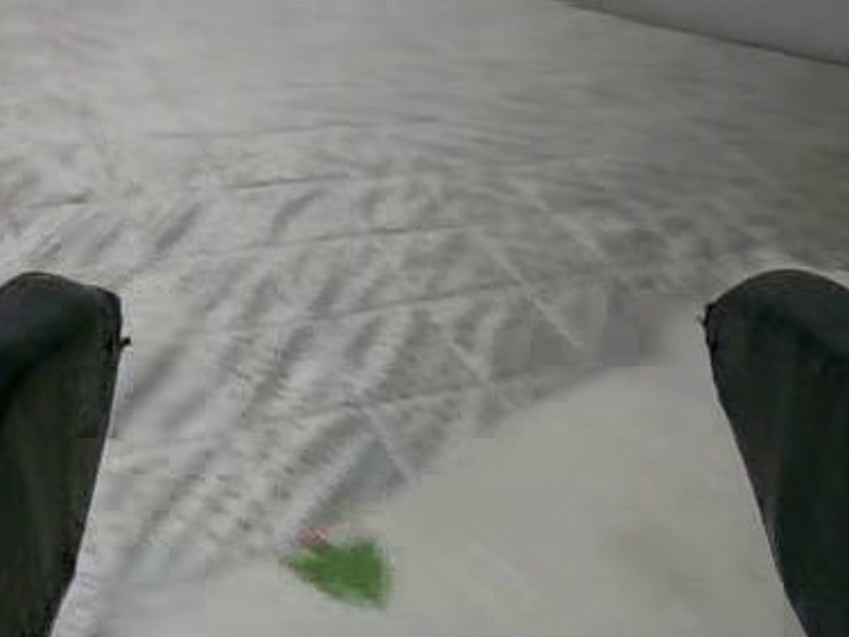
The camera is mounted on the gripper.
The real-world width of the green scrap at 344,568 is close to 3.8 cm.
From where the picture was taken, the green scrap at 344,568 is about 37.0 cm away.
